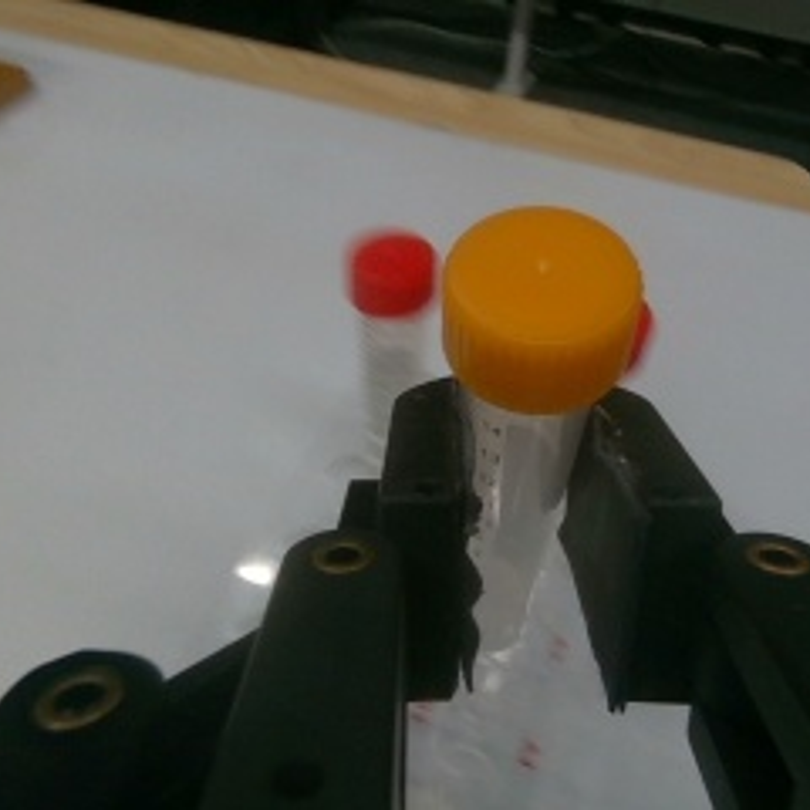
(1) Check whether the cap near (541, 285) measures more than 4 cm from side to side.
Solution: nope
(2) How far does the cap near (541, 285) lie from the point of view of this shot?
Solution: Somewhere near 0.06 m.
